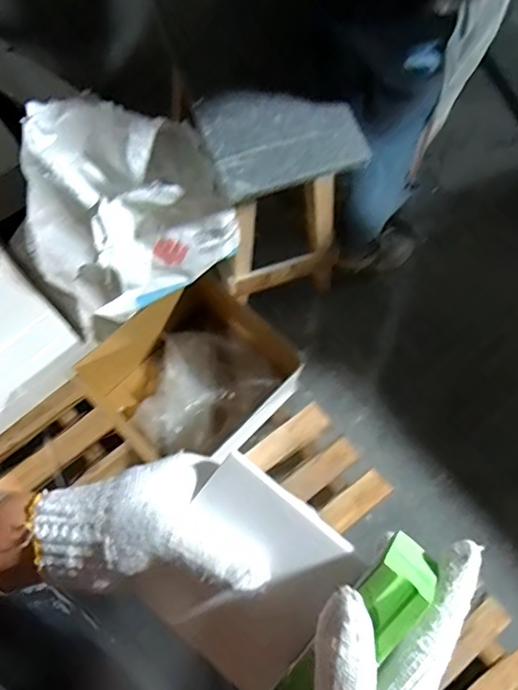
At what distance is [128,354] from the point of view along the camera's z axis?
4.150ft

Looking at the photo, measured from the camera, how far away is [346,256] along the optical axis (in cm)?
142.0

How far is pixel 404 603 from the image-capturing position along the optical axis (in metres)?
0.257

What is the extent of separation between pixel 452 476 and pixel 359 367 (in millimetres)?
358

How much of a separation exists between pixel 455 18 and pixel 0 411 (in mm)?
1101

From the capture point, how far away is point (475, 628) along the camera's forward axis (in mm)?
1152

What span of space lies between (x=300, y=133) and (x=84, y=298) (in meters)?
0.572

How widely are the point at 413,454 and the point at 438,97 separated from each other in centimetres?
83.6

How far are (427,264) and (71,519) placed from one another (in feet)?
4.922

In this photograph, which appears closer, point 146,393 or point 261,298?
point 146,393

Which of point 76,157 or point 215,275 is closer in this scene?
point 76,157

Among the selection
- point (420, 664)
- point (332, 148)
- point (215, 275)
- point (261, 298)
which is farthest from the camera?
point (261, 298)

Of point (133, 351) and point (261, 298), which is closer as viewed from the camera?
point (133, 351)

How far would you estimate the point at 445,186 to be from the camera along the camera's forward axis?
60.29 inches

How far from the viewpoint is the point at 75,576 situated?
0.981 ft

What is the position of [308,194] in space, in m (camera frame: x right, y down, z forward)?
(0.096, -0.294, 1.053)

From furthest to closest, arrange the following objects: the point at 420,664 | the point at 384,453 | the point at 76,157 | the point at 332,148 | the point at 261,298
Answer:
1. the point at 261,298
2. the point at 384,453
3. the point at 76,157
4. the point at 332,148
5. the point at 420,664

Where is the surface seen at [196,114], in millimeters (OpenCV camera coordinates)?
(-103, -382, 896)

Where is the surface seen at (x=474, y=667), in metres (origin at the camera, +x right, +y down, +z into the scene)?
(0.462, 0.691, 1.157)

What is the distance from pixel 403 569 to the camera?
262 mm

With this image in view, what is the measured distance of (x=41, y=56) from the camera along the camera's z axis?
175.5 cm

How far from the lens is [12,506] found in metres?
0.307

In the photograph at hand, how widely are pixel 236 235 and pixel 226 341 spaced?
29.4cm
